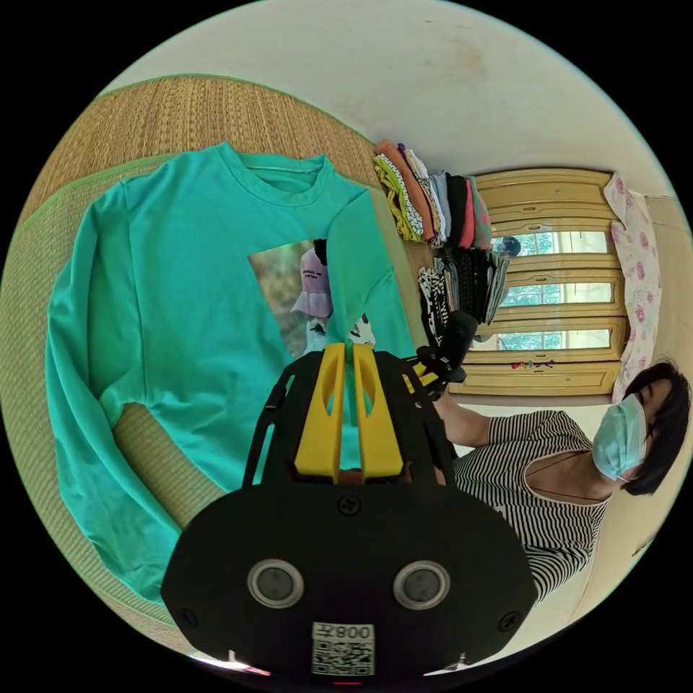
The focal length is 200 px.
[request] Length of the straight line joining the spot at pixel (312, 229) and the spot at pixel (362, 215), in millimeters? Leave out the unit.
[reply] 195
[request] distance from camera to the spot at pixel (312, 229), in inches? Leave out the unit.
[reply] 13.1
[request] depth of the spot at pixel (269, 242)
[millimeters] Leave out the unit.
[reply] 269
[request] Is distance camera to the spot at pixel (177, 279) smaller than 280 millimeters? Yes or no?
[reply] yes
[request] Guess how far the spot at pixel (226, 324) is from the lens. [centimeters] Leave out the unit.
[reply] 22.6
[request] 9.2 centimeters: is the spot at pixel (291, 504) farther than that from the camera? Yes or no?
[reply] no
